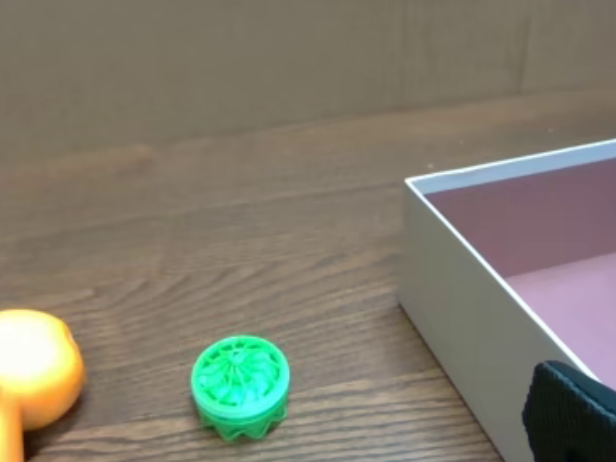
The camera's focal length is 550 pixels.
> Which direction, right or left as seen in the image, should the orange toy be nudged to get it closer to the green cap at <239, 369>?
right
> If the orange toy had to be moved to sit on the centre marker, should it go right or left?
right
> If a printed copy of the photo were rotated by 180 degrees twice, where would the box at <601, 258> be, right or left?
right
